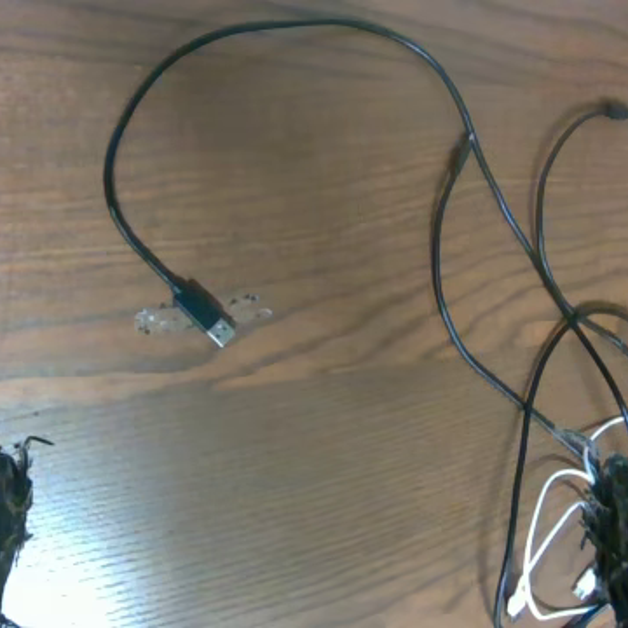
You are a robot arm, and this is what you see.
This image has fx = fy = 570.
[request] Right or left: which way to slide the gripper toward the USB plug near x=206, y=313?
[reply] Confirmed: left.
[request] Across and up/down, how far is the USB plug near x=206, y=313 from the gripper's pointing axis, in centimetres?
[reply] Go 5 centimetres left and 7 centimetres down.
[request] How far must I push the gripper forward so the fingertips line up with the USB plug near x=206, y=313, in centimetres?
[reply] Something like 23 centimetres.
